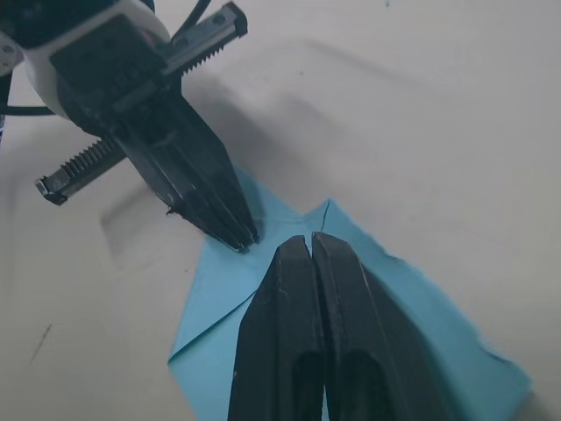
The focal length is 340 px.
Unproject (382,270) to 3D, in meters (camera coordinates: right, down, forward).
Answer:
(0.033, 0.021, 0.112)

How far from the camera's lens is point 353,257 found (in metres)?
0.078

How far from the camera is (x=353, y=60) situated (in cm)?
19.6

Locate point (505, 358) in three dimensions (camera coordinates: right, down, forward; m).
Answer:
(0.058, 0.039, 0.088)

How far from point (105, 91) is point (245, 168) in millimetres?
68

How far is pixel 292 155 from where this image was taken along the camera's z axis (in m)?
0.164

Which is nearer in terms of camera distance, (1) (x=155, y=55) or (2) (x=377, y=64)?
(1) (x=155, y=55)

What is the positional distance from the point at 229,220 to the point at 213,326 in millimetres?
38

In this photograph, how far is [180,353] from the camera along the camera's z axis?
0.119m

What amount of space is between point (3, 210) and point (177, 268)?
15.4 cm

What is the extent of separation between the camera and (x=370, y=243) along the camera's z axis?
122 mm

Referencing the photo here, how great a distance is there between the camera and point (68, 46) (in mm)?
127

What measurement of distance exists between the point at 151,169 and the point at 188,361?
7.2 centimetres

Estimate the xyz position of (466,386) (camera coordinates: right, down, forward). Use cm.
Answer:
(4.6, 4.4, 8.3)

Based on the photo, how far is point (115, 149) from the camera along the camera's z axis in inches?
6.05

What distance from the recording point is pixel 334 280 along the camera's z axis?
2.74 inches

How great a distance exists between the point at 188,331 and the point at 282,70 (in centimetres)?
15.9

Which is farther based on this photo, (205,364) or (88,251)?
(88,251)

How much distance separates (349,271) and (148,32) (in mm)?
133

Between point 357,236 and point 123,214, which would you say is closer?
point 357,236

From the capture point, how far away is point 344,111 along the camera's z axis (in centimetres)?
17.3
